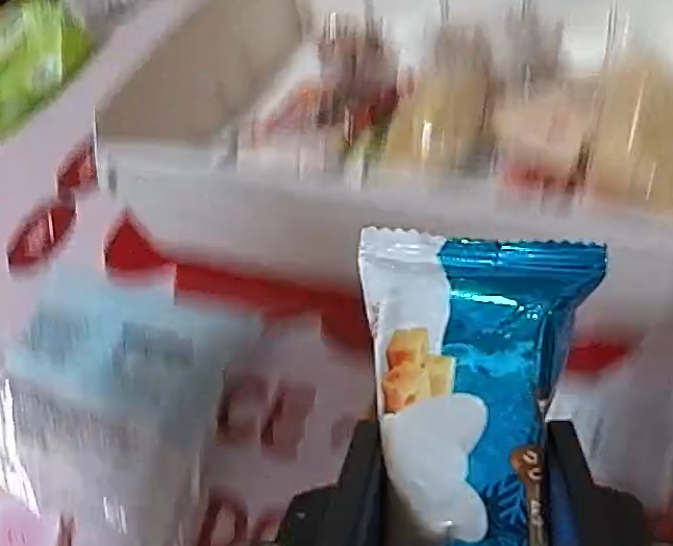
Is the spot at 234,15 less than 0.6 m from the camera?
yes
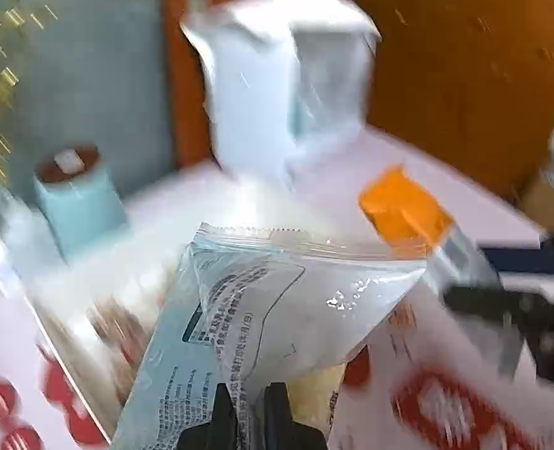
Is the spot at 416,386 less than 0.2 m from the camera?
no
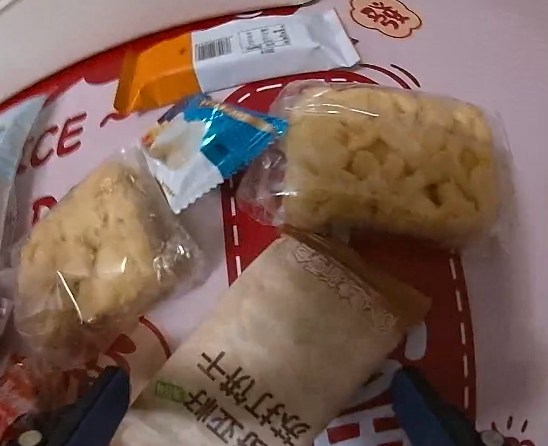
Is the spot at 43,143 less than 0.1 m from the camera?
no
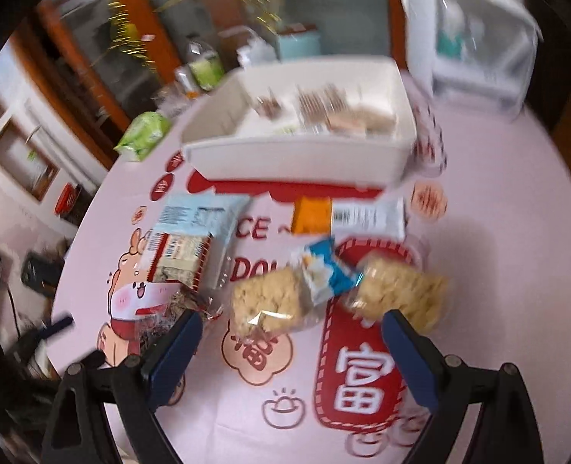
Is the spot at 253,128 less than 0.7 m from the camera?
yes
